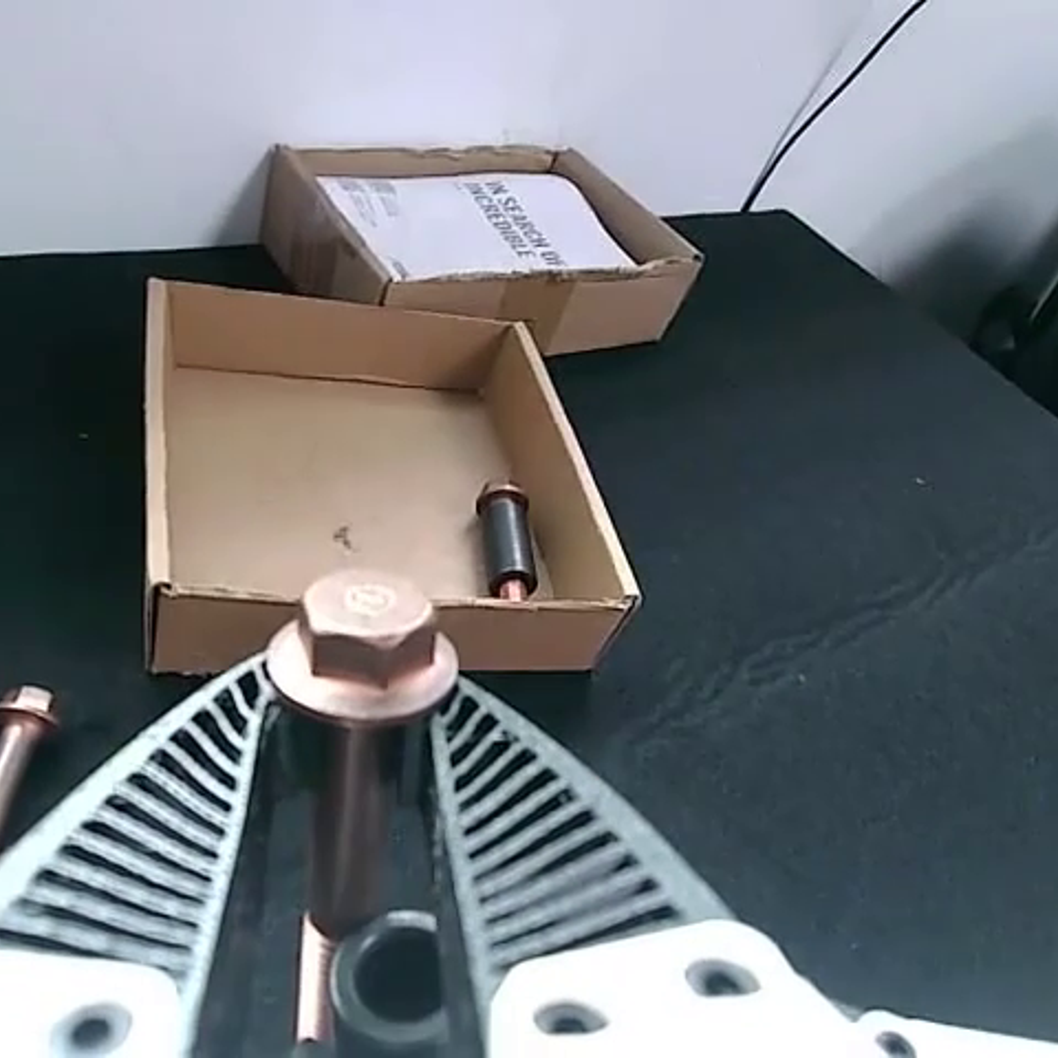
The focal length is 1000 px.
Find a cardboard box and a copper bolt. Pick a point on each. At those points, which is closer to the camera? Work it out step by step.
Cardboard box: at (574, 309), depth ≈ 51.9 cm
Copper bolt: at (25, 715), depth ≈ 28.8 cm
Comparison: 28.8 < 51.9
Closer: copper bolt
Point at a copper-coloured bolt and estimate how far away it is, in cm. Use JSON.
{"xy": [362, 662], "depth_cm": 10.9}
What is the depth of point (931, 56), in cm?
74.5
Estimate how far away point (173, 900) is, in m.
0.086
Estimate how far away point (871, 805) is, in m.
0.374
